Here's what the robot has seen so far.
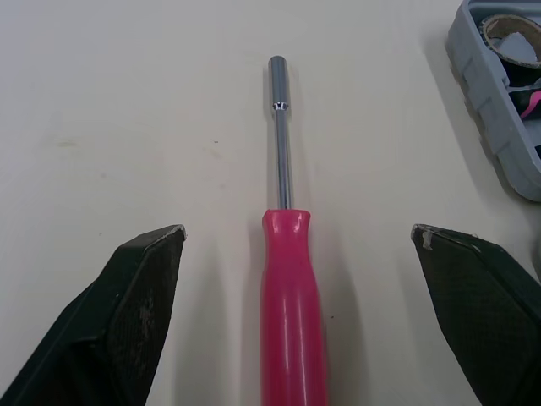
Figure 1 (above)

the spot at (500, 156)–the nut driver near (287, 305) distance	0.115 m
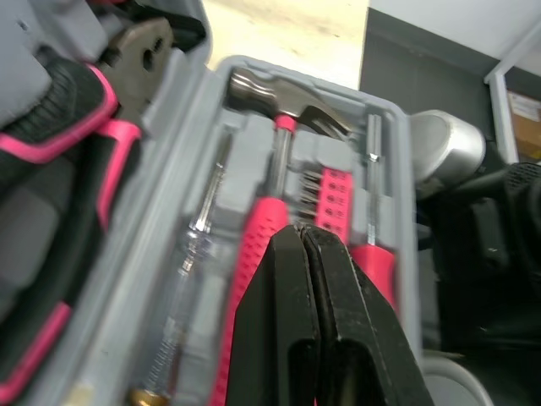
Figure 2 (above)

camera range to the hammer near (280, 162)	0.153 m
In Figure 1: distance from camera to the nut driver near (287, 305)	0.108 m
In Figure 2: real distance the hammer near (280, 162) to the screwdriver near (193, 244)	0.053 m
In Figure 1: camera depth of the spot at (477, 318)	0.072 m
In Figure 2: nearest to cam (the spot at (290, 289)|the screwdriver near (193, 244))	The spot at (290, 289)
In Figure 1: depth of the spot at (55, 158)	0.142 m
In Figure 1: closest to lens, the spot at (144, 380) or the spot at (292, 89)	The spot at (144, 380)
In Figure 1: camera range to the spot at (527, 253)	0.131 m
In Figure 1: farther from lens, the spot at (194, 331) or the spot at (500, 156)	The spot at (500, 156)
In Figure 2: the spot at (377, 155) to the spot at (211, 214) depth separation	0.037 m
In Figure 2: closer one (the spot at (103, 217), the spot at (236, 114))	The spot at (103, 217)
